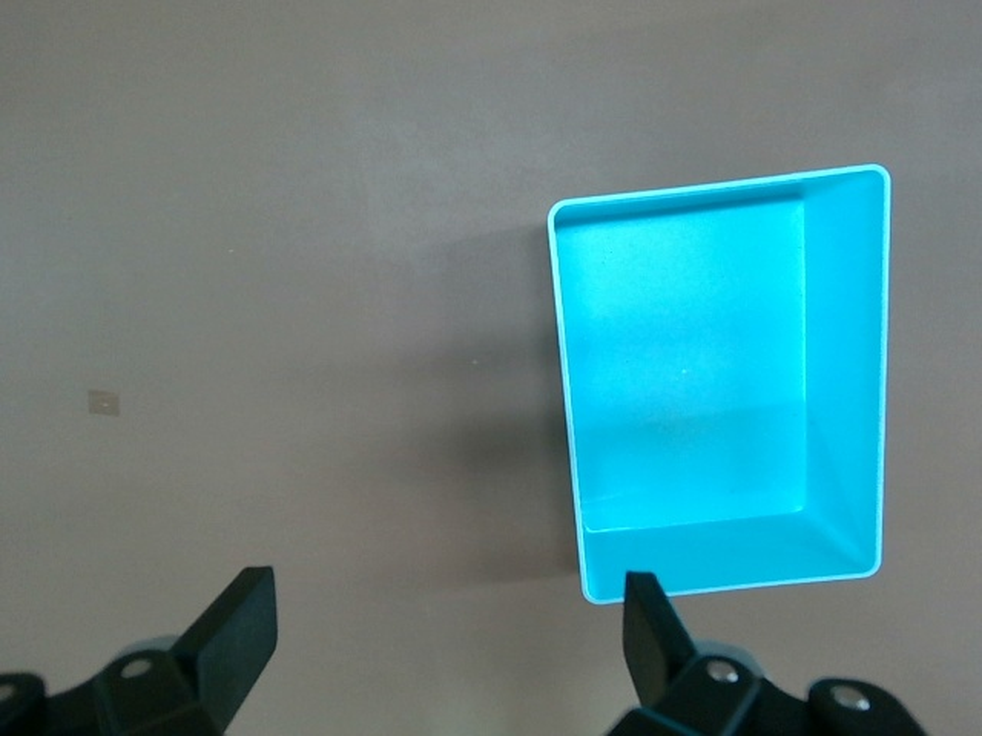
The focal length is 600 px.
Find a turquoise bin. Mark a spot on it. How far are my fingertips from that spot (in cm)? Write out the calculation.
Where the fingertips would meet: at (455, 586), depth ≈ 16.4 cm
Turquoise bin: at (721, 307), depth ≈ 52.8 cm
Forward = object depth - fingertip depth = 52.8 - 16.4 = 36.4 cm
Right of the fingertips ≈ 21.3 cm
Down from the fingertips ≈ -11.6 cm
Straight-line distance = sqrt(forward^2 + right^2 + down^2) = sqrt(36.4^2 + 21.3^2 + (-11.6)^2) = 43.7 cm
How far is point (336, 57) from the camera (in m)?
0.49
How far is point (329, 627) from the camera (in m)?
0.60
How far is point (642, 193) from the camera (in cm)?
40.9
